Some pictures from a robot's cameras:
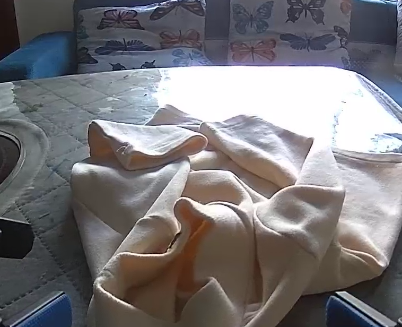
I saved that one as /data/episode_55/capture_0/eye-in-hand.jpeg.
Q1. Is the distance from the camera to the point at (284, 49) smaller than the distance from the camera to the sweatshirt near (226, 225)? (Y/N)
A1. N

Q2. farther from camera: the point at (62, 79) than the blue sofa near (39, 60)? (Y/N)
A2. N

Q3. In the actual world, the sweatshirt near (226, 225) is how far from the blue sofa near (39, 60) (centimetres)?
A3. Approximately 141.7 centimeters

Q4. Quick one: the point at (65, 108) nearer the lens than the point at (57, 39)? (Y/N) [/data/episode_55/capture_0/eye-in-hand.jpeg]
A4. Y

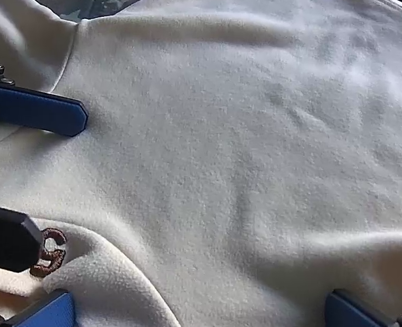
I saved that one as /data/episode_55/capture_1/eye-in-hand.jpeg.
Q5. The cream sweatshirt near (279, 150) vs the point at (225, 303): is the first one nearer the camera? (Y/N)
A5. N

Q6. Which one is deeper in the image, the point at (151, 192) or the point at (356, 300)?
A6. The point at (151, 192)

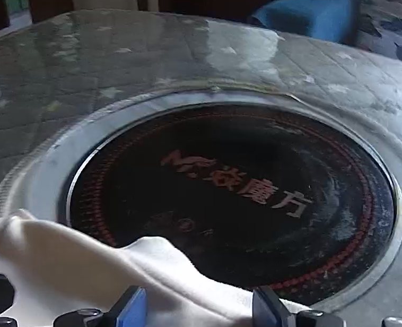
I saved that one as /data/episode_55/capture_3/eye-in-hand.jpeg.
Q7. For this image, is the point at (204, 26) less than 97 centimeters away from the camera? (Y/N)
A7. Y

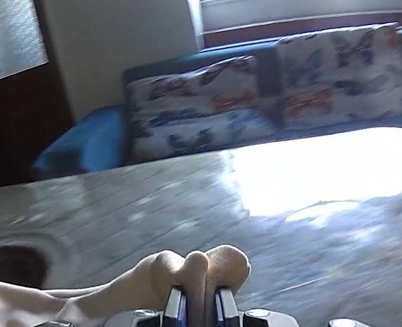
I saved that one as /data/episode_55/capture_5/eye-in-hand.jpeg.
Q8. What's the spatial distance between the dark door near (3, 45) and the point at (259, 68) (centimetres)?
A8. Approximately 171.7 centimeters

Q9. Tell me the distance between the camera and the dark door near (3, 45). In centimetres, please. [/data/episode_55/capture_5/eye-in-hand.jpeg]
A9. Approximately 233.5 centimeters

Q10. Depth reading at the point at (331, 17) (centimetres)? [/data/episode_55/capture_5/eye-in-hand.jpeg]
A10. Approximately 221.3 centimeters

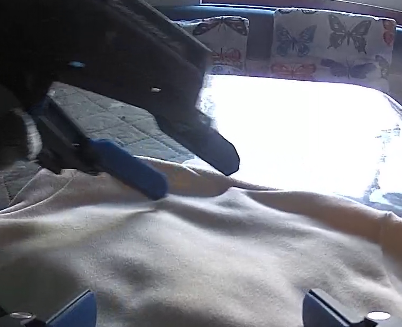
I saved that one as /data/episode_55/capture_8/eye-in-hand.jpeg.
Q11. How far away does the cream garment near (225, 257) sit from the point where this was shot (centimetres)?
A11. Approximately 19.5 centimeters

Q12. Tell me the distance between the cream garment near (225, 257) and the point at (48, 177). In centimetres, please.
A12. Approximately 14.4 centimeters

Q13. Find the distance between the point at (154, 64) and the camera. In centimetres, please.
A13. Approximately 14.9 centimeters

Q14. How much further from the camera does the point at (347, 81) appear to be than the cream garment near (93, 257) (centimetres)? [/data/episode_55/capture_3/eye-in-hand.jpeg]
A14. Approximately 22.8 centimeters

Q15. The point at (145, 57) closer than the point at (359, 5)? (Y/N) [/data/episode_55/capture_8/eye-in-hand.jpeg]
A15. Y

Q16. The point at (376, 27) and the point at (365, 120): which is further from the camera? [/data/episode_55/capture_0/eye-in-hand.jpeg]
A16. The point at (376, 27)

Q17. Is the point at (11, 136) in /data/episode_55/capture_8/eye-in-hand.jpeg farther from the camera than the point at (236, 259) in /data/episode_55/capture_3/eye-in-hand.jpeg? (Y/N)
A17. N

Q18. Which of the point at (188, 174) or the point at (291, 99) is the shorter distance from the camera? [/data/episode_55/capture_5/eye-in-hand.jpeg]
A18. The point at (188, 174)

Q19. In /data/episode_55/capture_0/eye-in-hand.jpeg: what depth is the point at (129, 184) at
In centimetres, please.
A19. Approximately 28.3 centimeters

